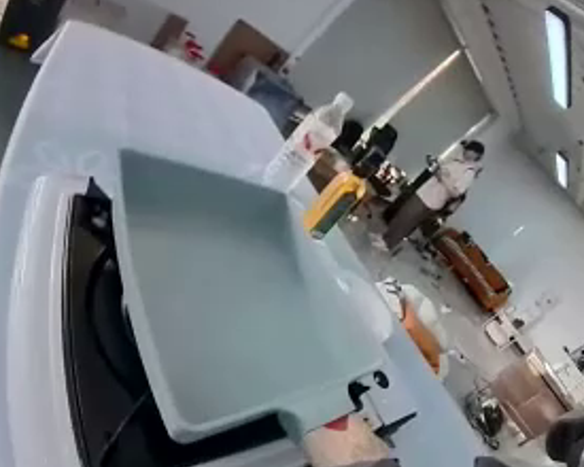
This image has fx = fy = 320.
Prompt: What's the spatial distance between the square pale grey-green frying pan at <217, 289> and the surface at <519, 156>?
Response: 514.0 cm

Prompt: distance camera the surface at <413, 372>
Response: 47.3 cm

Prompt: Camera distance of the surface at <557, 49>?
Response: 176.4 cm

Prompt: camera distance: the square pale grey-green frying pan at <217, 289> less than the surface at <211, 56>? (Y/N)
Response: Y

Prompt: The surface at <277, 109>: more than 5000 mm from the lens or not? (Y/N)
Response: N

